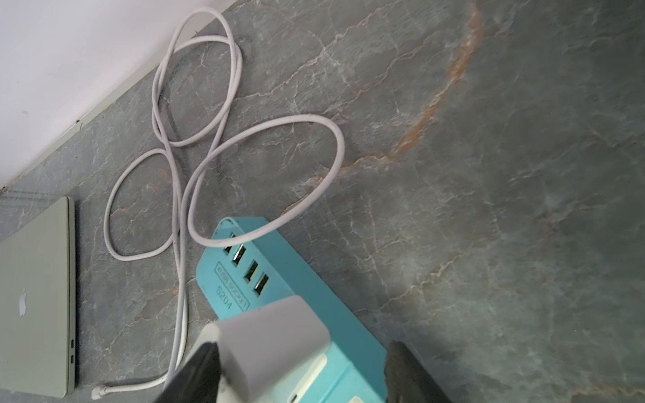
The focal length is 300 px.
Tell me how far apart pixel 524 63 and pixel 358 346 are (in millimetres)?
135

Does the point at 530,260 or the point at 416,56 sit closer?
the point at 530,260

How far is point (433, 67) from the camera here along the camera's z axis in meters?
0.149

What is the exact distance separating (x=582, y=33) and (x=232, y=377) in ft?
0.567

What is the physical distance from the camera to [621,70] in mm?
116

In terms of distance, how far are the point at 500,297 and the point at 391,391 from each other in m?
0.065

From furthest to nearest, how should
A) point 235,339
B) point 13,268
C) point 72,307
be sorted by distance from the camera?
1. point 13,268
2. point 72,307
3. point 235,339

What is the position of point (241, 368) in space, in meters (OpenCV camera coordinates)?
(-0.025, 0.048, 0.091)

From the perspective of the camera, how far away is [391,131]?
0.515 feet

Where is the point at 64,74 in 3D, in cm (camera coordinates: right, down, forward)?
(-30.0, -13.8, 31.6)

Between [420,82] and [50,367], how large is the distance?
468 millimetres

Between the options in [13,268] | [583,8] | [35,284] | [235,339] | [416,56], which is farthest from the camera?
[13,268]

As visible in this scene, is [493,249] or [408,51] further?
[408,51]

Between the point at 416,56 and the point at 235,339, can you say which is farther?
the point at 416,56

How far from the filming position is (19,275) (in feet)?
1.313

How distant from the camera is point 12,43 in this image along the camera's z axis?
265mm

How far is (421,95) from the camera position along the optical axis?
0.493 feet

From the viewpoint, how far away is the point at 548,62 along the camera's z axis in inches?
4.98

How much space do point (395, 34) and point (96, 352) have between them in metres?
0.385

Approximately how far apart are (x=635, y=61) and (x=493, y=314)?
0.101 meters

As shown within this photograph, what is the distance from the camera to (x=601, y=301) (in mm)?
115

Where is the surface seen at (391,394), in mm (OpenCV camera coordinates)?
(21, 56, 95)

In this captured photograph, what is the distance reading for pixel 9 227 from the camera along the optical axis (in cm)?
49.4
